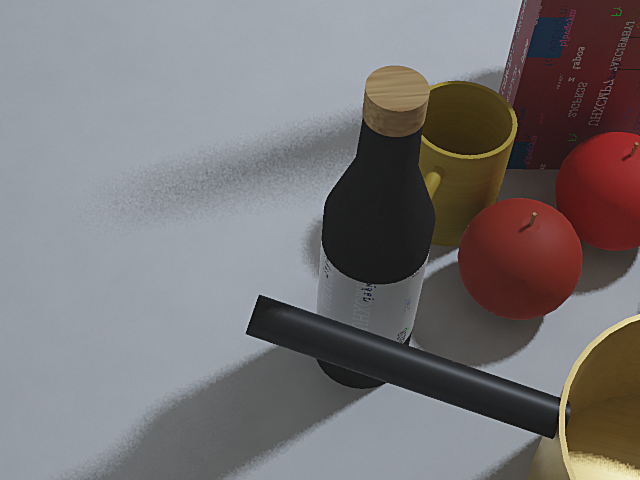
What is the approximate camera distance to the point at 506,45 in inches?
32.58

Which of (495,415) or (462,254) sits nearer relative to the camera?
(495,415)

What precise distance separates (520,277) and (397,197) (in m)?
0.147

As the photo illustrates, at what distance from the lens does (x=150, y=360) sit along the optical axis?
635mm

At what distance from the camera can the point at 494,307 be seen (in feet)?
2.079

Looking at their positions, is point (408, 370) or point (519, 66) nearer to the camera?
point (408, 370)

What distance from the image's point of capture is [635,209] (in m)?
0.648

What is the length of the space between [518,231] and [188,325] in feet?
0.717

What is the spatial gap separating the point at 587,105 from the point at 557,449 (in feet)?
0.903

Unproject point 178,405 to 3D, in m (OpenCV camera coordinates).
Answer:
(-0.087, 0.102, 0.617)

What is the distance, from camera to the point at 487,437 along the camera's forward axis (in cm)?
61.2

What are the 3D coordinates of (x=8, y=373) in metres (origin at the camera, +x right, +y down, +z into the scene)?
(-0.194, 0.083, 0.625)

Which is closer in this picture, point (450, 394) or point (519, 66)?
point (450, 394)

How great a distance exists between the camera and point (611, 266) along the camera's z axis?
27.36 inches

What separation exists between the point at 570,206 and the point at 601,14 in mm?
126

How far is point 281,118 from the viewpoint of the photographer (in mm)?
767

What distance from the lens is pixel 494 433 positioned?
0.614 meters
